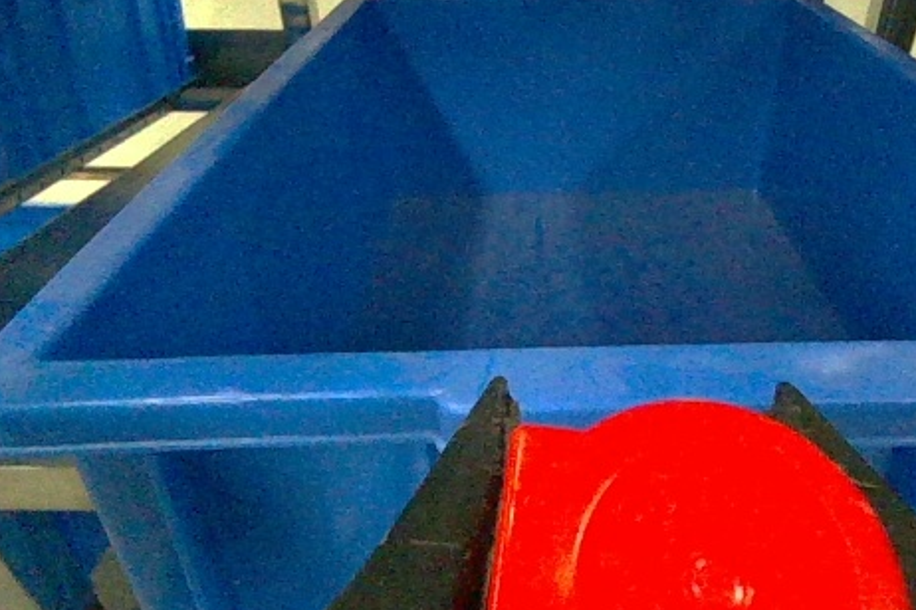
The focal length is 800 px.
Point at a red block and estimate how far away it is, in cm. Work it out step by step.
Pixel: (694, 545)
Opposite edges: (496, 541), (889, 541)
Size in pixels = 889 - 496 = 393 px
Physical size ≈ 3.2 cm
Depth = focal length × physical size / size in pixels = 800 × 3.2 / 393 = 6.5 cm
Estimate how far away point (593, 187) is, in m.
0.665
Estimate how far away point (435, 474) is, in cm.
7.8
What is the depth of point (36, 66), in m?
0.721
